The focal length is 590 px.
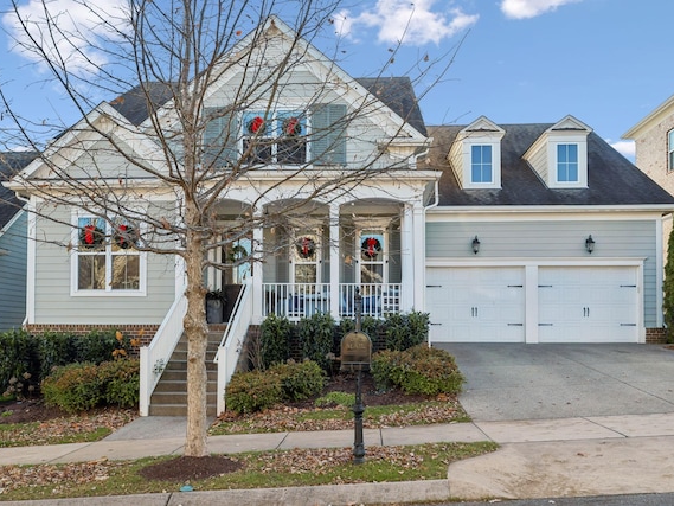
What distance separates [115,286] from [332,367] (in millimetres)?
5296

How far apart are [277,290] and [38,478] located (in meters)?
7.57

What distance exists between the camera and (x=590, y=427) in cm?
736

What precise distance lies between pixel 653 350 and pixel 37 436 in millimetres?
12046

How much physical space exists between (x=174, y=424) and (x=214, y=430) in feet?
3.31

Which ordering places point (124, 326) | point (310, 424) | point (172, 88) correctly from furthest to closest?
point (124, 326)
point (310, 424)
point (172, 88)

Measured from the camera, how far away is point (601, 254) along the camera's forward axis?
14.2 m

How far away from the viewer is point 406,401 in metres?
9.24

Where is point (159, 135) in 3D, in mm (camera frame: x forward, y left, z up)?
(5883, 1760, 1162)

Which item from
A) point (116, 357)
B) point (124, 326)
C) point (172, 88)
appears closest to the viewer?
point (172, 88)

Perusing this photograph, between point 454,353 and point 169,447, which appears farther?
point 454,353

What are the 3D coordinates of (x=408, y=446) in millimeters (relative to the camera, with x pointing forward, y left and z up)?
(6702, -807, -2189)

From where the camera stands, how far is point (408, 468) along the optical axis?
5747 millimetres

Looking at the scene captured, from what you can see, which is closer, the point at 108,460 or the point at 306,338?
the point at 108,460

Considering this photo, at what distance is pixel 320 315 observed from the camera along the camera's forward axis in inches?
448

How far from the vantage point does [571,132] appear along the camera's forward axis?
594 inches

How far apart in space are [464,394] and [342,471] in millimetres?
4135

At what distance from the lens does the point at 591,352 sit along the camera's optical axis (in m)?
12.7

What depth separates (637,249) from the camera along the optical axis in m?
14.2

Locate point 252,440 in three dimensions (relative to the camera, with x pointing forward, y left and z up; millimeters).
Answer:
(7559, 1072, -2387)

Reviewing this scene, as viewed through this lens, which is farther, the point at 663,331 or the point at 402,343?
the point at 663,331

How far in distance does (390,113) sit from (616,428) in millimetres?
7606

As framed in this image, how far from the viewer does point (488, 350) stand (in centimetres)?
1320
